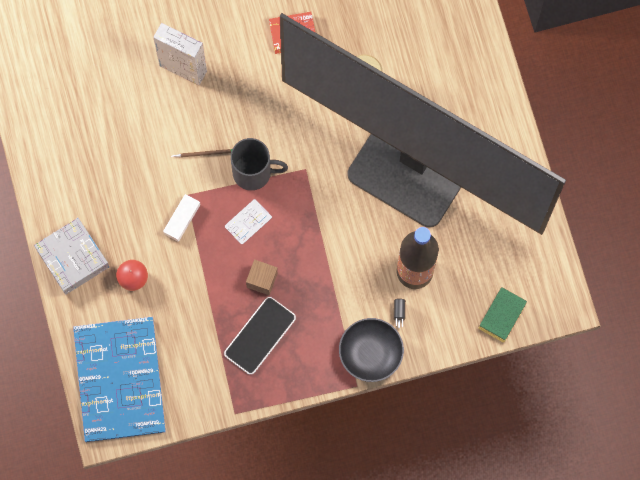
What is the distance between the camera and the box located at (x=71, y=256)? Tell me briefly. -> Roughly 4.30m.
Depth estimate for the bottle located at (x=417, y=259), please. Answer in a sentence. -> That's 4.13m.
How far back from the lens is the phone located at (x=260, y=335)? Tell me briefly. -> About 4.29m.
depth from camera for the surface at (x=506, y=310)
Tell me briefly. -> 4.29m, roughly.
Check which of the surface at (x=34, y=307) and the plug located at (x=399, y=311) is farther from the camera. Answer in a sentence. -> The surface at (x=34, y=307) sits farther back.
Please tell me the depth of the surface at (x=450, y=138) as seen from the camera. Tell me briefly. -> Estimated at 4.02m.
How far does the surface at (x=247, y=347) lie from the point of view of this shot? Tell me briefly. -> Depth: 4.29m.
